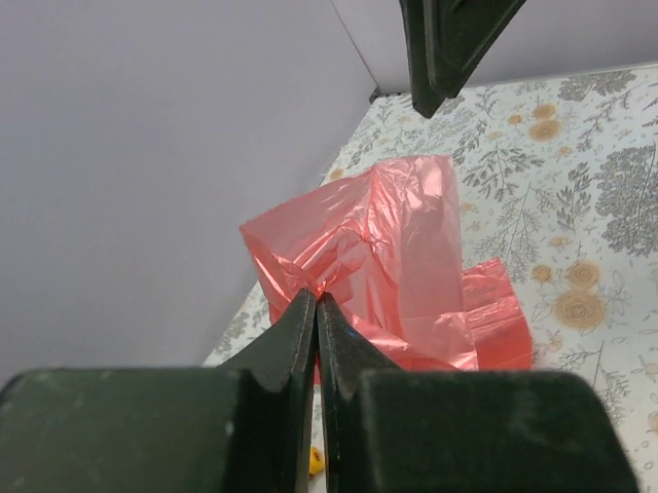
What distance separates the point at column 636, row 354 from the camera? 14.1in
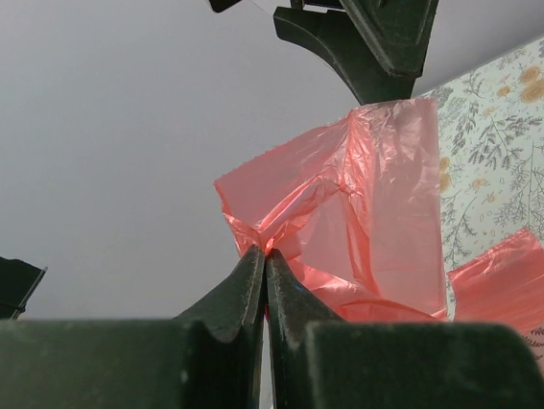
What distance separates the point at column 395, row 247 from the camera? 6.3in
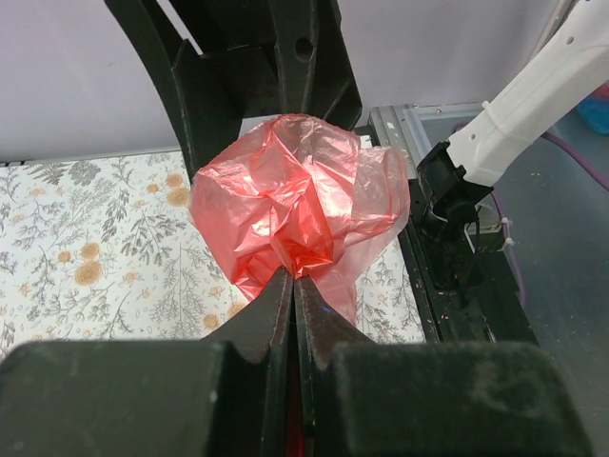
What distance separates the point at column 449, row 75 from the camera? 27.1in
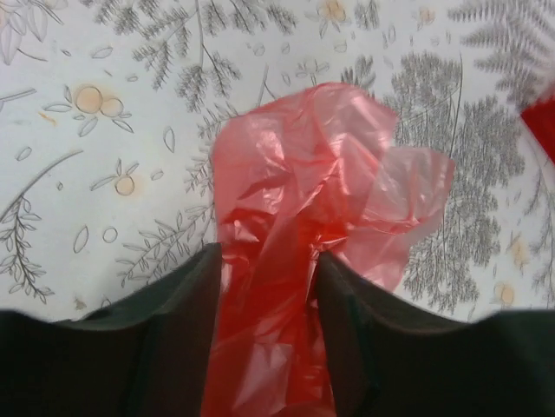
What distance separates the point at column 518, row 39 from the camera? 9.4in
